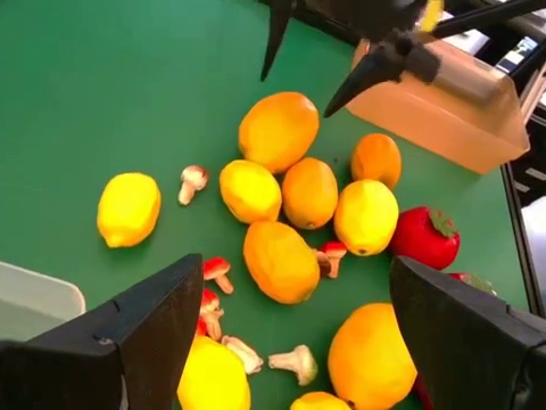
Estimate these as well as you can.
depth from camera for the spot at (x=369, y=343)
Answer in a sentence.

From where the picture was taken, the spot at (x=369, y=343) is about 275 mm away.

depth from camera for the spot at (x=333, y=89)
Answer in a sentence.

From where the picture was taken, the spot at (x=333, y=89) is about 532 mm away.

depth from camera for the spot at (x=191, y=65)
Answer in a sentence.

From where the picture was taken, the spot at (x=191, y=65) is about 457 mm away.

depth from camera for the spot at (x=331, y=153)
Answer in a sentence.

From where the picture was taken, the spot at (x=331, y=153) is about 458 mm away.

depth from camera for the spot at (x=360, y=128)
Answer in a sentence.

From where the picture was taken, the spot at (x=360, y=128) is about 503 mm away.

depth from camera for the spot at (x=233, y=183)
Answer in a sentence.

From where the picture was taken, the spot at (x=233, y=183) is about 337 mm away.

